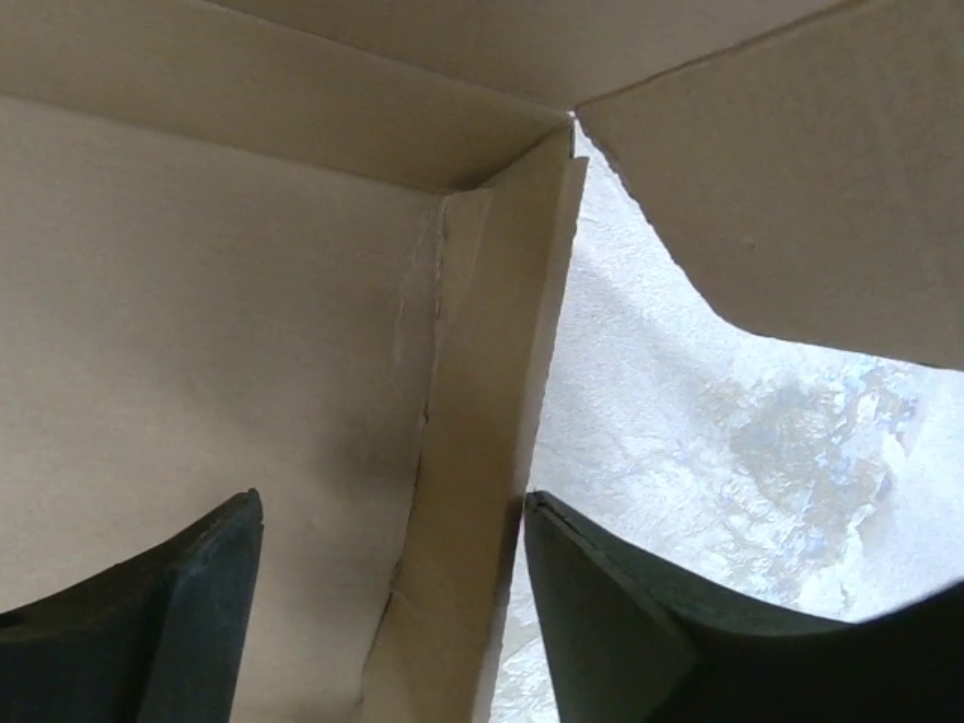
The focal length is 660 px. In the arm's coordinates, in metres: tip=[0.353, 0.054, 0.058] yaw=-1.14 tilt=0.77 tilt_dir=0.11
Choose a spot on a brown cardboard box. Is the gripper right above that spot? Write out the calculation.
Brown cardboard box: at (161, 232)
Spot straight below the gripper: (349, 445)
Error right in the image: about -0.050 m
Error up in the image: about 0.061 m
Image right, in the arm's axes = (cos(yaw), sin(yaw)) = (cos(-1.14), sin(-1.14)) = (0.418, -0.909)
Image up, in the arm's axes = (-sin(yaw), cos(yaw)) = (0.909, 0.418)
Move = error right * image right + error up * image up = -0.050 * (0.418, -0.909) + 0.061 * (0.909, 0.418) = (0.035, 0.071) m
New position = tip + move = (0.353, 0.054) + (0.035, 0.071) = (0.388, 0.125) m
Distance to move = sqrt(0.035^2 + 0.071^2) = 0.079 m
Lined up (within 0.02 m)? 0.079 >= 0.02, so no
